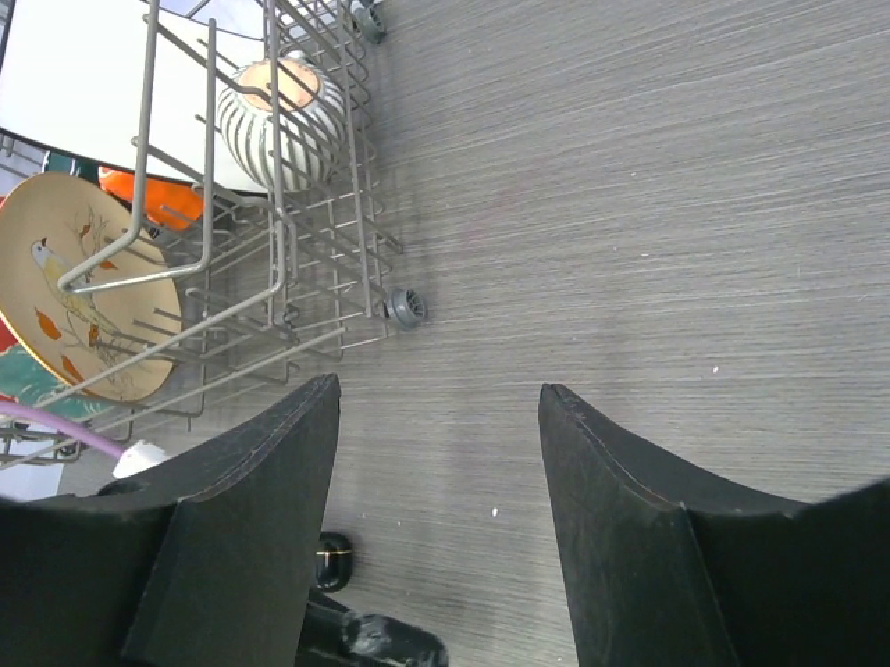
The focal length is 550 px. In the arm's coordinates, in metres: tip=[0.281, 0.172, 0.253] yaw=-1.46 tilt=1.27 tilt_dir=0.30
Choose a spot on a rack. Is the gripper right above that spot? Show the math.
Rack: at (280, 274)
Going straight down, the gripper lands at: (637, 471)
Gap right in the picture: about -0.142 m
Gap up in the picture: about 0.098 m
Picture right, in the arm's axes = (cos(yaw), sin(yaw)) = (cos(-1.46), sin(-1.46)) = (0.111, -0.994)
Picture up, in the arm's axes = (-sin(yaw), cos(yaw)) = (0.994, 0.111)
Move = gap right * picture right + gap up * picture up = -0.142 * (0.111, -0.994) + 0.098 * (0.994, 0.111) = (0.082, 0.152) m
New position = tip + move = (0.281, 0.172) + (0.082, 0.152) = (0.363, 0.324) m
Length of the move = sqrt(0.082^2 + 0.152^2) = 0.173 m
Lined up (within 0.02 m)? 0.173 >= 0.02, so no
